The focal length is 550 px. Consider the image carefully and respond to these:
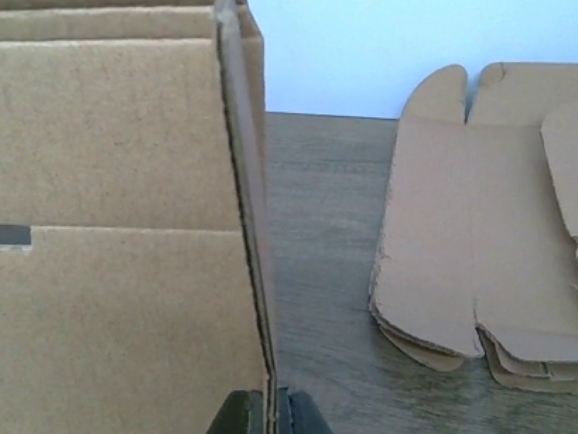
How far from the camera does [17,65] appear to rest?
0.074m

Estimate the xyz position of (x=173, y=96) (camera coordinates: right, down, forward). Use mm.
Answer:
(-16, -17, 76)

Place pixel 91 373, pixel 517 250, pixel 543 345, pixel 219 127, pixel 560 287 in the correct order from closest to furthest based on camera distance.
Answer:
pixel 219 127 < pixel 91 373 < pixel 543 345 < pixel 560 287 < pixel 517 250

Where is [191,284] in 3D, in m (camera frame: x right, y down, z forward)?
(-0.016, 0.011, 0.090)

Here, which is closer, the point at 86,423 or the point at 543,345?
the point at 86,423

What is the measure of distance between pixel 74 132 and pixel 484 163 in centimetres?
42.5

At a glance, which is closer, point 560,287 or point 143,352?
point 143,352

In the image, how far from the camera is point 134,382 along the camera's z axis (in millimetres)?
100

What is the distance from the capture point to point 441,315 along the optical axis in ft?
1.056

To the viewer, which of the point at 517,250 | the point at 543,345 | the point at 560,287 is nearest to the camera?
the point at 543,345

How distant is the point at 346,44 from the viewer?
545 millimetres

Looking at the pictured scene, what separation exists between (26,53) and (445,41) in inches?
20.00

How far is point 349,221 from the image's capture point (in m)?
0.415

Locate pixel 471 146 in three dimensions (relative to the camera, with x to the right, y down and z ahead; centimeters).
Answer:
(15.5, -6.0, 48.0)

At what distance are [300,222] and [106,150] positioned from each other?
338 millimetres

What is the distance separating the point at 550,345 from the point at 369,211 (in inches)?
6.76

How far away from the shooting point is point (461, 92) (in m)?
0.528

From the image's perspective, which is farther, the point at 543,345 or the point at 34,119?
the point at 543,345

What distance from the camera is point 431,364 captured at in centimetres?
29.6

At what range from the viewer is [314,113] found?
1.955ft

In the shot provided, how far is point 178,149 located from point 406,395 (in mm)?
248

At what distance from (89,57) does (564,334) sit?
0.306 m

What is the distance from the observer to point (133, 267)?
0.293 ft
